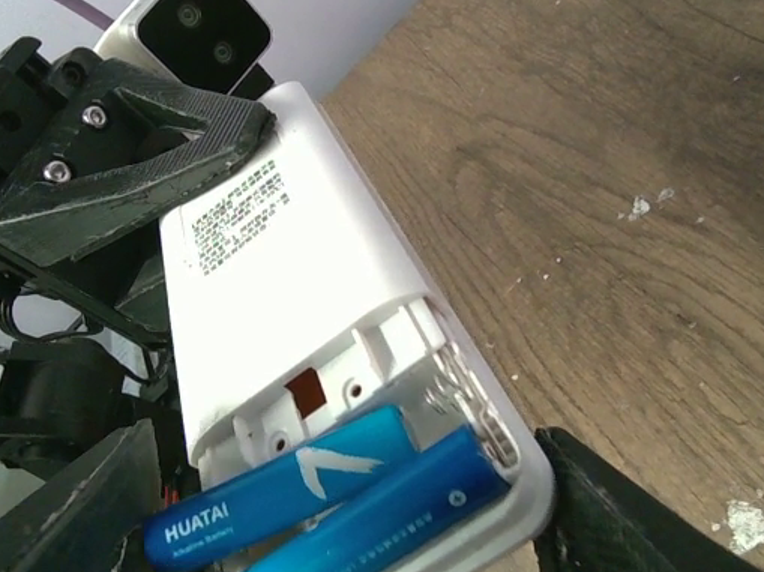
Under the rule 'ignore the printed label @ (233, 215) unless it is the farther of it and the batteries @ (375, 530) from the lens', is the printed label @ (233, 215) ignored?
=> no
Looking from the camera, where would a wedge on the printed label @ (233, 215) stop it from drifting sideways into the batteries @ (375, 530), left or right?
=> right
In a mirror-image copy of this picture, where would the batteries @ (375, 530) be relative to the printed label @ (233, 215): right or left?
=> left
